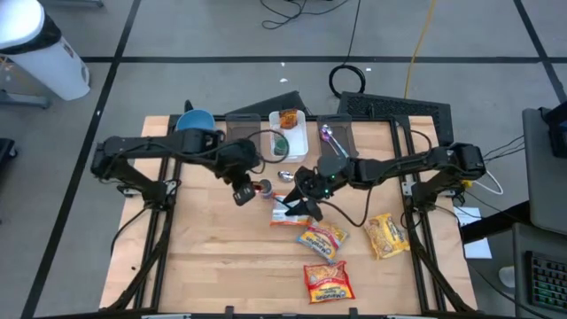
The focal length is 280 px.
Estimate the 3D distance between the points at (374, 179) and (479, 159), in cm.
24.4
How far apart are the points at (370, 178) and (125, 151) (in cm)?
58.7
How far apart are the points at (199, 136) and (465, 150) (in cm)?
62.8
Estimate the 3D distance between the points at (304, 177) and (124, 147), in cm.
43.1
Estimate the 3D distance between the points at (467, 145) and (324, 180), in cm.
36.2
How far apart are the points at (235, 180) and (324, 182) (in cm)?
24.1
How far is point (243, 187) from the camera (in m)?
0.712
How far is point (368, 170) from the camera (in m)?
0.742
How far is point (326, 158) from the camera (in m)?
0.724
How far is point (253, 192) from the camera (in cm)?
70.1
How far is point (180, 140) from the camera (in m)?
0.610
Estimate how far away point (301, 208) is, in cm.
78.4
